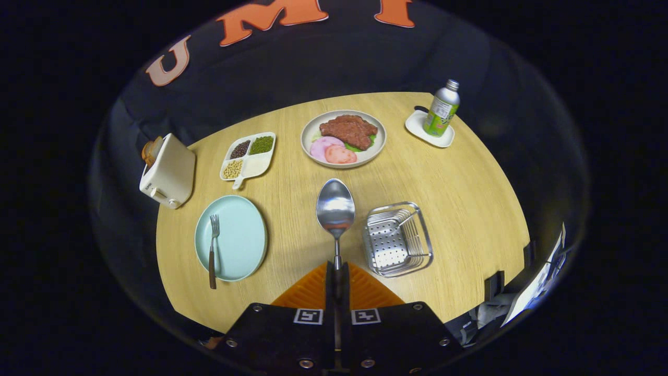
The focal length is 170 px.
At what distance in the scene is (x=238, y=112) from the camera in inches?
20.35

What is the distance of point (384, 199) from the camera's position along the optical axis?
314mm

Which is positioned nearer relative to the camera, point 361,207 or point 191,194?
point 361,207

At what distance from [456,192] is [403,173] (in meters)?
0.13

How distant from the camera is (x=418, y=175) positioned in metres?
0.33

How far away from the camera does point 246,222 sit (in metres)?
0.32

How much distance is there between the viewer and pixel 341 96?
505 mm

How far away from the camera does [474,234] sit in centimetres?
25.4

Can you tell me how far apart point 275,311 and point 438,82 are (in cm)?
88.7

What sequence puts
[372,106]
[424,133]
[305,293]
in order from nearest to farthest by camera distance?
[305,293] < [424,133] < [372,106]

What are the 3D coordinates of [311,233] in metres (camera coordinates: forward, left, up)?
(0.304, 0.050, -0.082)

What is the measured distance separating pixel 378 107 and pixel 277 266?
542 millimetres

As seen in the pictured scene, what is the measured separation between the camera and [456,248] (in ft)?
0.82

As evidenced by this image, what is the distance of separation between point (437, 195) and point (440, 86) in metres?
0.64

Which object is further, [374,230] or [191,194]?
[191,194]

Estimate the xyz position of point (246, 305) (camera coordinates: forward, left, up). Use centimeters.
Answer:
(24.6, 19.5, -26.9)

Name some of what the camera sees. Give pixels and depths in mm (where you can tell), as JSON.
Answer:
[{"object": "plate", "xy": [237, 235], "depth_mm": 309}, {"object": "spoon", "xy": [335, 211], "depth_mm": 153}, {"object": "fork", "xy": [213, 249], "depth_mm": 275}, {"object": "wire holder", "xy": [398, 238]}]

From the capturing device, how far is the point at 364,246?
0.924 feet
